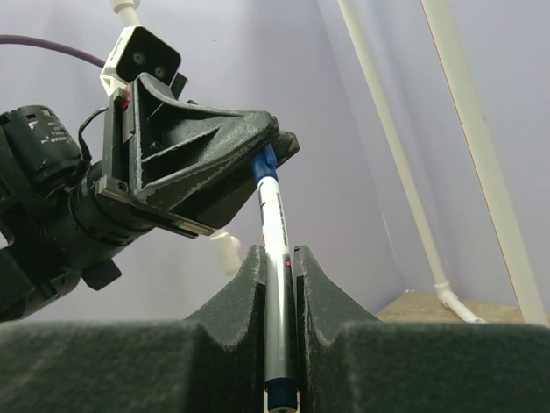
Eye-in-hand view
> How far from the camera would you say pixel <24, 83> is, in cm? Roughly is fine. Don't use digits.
Sixty-three centimetres.
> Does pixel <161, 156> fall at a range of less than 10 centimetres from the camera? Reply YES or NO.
NO.
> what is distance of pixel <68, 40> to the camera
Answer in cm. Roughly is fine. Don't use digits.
Sixty-six centimetres.
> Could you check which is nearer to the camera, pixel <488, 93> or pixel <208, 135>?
Pixel <208, 135>.
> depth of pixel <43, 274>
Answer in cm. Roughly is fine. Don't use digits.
Twenty-eight centimetres.
